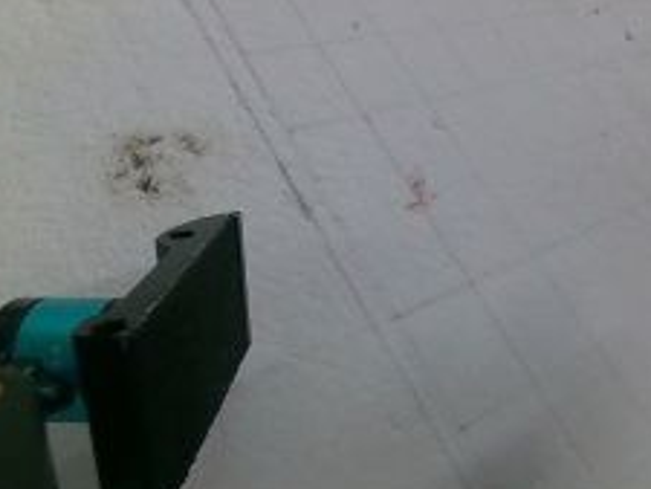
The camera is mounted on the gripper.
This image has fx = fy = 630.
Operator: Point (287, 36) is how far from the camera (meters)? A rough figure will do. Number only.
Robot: 0.16
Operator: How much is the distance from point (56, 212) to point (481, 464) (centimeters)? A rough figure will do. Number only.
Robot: 9
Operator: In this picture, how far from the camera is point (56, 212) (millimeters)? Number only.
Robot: 117
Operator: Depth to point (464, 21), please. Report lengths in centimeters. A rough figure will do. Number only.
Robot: 18
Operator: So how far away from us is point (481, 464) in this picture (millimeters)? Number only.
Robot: 113
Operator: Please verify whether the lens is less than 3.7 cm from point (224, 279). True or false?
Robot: False
